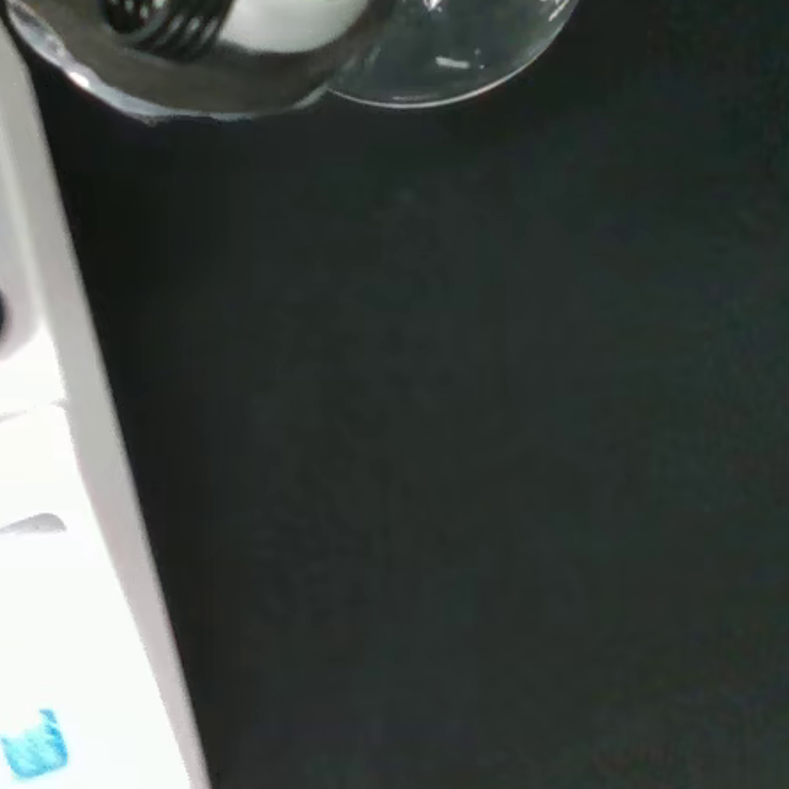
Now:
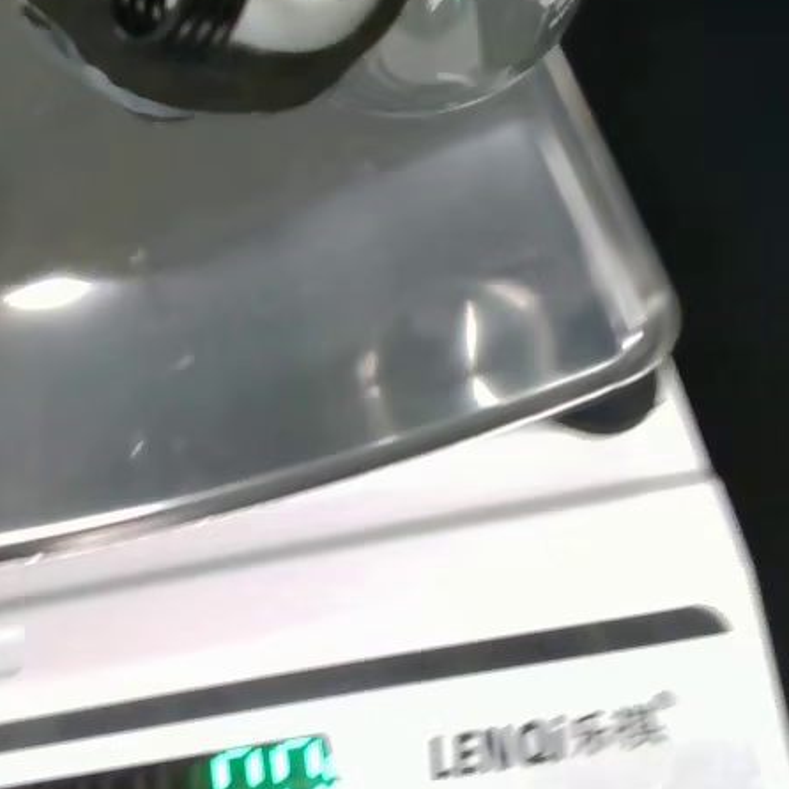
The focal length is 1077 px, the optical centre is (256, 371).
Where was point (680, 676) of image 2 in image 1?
[39, 576]
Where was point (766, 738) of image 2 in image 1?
[117, 620]
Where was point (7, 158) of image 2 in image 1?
out of view
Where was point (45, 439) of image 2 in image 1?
out of view
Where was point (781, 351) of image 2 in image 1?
[232, 311]
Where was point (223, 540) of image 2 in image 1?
out of view
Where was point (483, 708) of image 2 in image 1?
out of view
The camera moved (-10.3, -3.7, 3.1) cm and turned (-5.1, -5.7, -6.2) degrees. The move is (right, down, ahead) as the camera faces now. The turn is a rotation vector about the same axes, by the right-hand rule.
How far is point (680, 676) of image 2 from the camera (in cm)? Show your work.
Match in image 1: (39, 576)
Lens distortion: small
With the camera's turn undone = (39, 576) rotated by (5.1, 5.7, 6.2) degrees = (135, 458)
Disparity in x = 135 - 680 = -545 px
Pixels from centre = 135 - 256 = -121 px
Depth = (focal length * move right - pixels from centre * move ahead) / disparity = (1077 * (-10.3) - (-121) * 3.1) / (-545) = (-11093.1 - (-375.1)) / (-545) = -10718 / (-545) = 19.7 cm
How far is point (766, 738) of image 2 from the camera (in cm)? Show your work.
Match in image 1: (117, 620)
Lens distortion: small
With the camera's turn undone = (117, 620) rotated by (5.1, 5.7, 6.2) degrees = (206, 509)
Disparity in x = 206 - 766 = -560 px
Pixels from centre = 206 - 256 = -50 px
Depth = (focal length * move right - pixels from centre * move ahead) / disparity = (1077 * (-10.3) - (-50) * 3.1) / (-560) = (-11093.1 - (-155)) / (-560) = -10938.1 / (-560) = 19.5 cm
